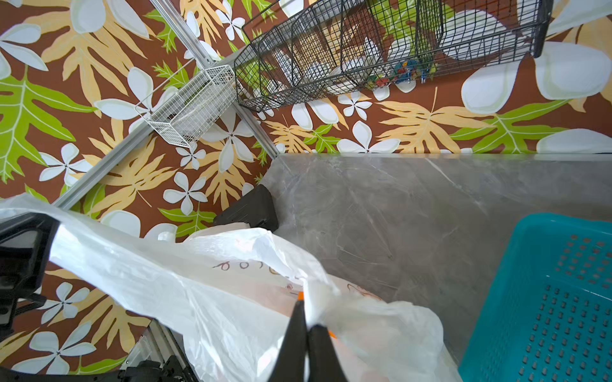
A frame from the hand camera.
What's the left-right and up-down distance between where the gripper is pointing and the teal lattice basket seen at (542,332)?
right by 331 mm, then down by 211 mm
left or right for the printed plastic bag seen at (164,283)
left
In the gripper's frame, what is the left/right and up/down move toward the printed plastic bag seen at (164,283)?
left by 116 mm, then down by 54 mm
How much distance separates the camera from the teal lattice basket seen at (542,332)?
roughly 299 mm
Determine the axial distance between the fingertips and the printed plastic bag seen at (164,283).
roughly 62 mm
